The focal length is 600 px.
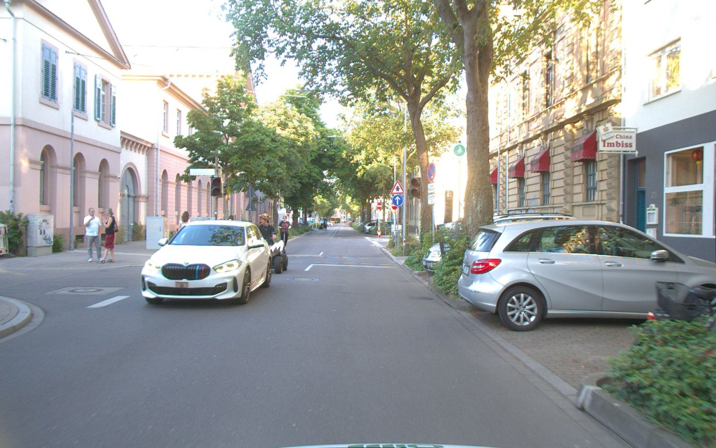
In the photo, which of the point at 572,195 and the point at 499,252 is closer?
the point at 499,252

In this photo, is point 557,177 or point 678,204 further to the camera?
point 557,177

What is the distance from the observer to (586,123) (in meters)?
21.5

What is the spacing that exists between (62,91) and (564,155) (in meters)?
20.0

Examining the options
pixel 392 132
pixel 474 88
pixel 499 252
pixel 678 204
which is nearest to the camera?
pixel 499 252

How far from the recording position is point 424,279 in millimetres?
16693

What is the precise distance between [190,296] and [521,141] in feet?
71.9

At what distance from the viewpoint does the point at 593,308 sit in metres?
8.79

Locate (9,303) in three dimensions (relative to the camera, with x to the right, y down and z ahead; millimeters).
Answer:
(-6081, 1357, 10321)

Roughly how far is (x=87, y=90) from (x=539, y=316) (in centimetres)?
2392

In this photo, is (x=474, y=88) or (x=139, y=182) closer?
(x=474, y=88)

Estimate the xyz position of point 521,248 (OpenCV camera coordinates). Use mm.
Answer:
(2338, 397, 8960)

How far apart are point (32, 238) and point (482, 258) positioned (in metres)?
18.4

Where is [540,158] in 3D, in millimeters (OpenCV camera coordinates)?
(7422, -2468, 25347)

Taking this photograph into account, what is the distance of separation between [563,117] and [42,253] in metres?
19.9

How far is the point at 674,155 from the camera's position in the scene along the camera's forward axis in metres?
16.4

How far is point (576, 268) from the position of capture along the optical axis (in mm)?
8740

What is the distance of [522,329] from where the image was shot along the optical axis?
872 centimetres

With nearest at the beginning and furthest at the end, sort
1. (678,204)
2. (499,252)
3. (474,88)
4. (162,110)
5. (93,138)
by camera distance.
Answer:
(499,252) < (474,88) < (678,204) < (93,138) < (162,110)

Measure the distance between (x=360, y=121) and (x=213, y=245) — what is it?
1105 inches

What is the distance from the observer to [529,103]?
2863cm

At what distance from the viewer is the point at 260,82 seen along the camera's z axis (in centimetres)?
2031

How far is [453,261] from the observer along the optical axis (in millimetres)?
12597
